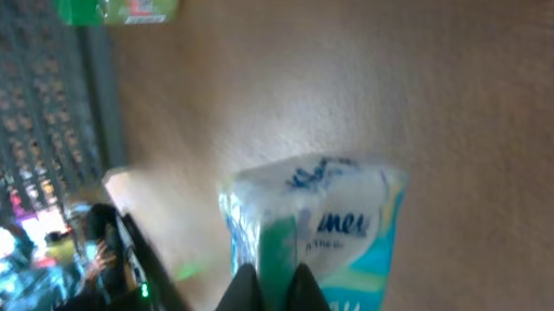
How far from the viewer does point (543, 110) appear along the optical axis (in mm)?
112

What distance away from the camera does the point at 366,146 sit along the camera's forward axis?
0.172 m

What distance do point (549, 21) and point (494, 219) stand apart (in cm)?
7.0

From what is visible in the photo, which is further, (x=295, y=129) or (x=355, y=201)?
(x=295, y=129)

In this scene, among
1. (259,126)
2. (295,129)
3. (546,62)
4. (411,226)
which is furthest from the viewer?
(259,126)

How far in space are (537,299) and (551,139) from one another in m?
0.060

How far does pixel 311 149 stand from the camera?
0.673ft

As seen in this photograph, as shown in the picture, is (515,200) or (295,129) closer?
(515,200)

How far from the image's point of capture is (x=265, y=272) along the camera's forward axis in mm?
78

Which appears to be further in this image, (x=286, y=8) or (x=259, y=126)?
(x=259, y=126)

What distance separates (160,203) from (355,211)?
44.0cm

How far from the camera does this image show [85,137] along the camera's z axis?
20.66 inches

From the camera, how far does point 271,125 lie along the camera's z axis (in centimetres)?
23.0

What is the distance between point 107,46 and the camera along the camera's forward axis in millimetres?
496

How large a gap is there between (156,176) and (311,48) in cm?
35.5

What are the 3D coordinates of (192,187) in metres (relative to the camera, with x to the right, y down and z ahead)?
(-0.090, 0.034, 0.374)

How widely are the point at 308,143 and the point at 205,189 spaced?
17.2cm

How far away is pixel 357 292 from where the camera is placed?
107mm

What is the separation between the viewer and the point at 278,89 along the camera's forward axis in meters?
0.215

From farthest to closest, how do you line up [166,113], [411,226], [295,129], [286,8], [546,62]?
[166,113] > [295,129] > [286,8] > [411,226] > [546,62]

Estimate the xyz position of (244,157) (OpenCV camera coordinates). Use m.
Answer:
(-0.025, 0.001, 0.269)

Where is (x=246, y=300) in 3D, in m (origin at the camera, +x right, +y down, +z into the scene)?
(-0.006, 0.030, 0.073)

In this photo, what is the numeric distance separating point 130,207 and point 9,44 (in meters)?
0.346
